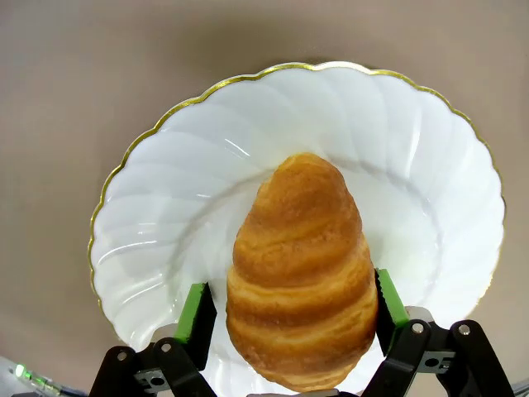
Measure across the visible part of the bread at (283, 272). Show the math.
Real span ≈ 6.0 cm
Edge pixels: (228, 272), (374, 272)
Span in pixels = 374 - 228 = 146 px
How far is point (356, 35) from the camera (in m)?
0.099
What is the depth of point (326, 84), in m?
0.096
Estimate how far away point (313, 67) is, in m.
0.093
